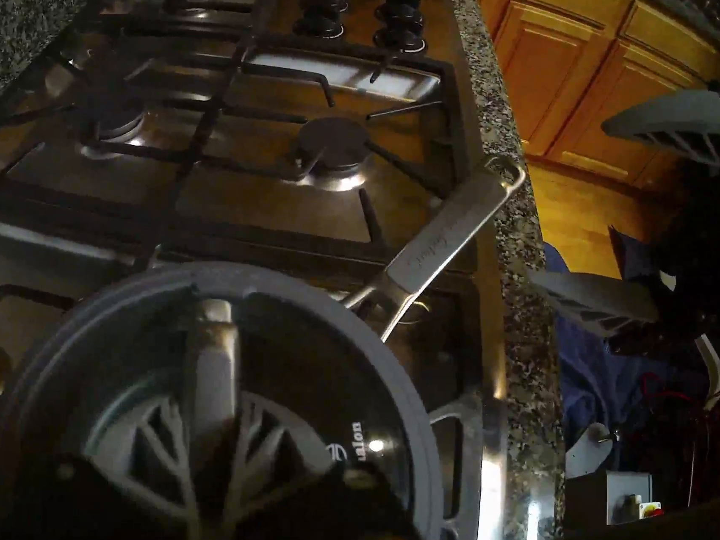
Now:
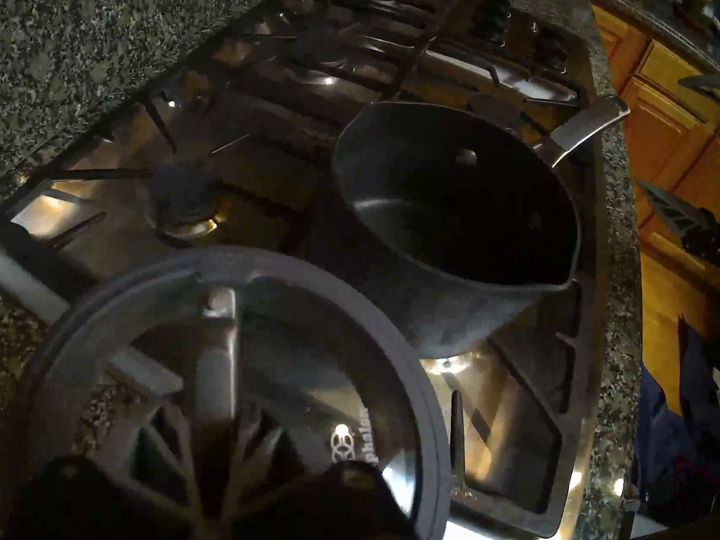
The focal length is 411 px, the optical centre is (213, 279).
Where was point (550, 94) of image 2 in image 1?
[406, 85]
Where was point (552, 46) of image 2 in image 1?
[403, 16]
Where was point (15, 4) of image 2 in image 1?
out of view
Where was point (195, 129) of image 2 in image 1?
out of view
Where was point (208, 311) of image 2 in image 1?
moved
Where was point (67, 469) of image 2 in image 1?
on the gripper
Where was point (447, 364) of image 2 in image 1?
out of view
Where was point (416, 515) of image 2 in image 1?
on the gripper
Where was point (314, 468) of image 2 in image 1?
on the gripper
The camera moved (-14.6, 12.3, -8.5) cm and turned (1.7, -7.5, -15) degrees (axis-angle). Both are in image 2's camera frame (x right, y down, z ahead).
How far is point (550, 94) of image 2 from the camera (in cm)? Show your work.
Match in image 1: (406, 85)
Lens distortion: too large to triangulate
Estimated depth: about 47.2 cm
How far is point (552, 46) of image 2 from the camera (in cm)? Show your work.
Match in image 1: (403, 16)
Lens distortion: too large to triangulate
Estimated depth: about 53.2 cm
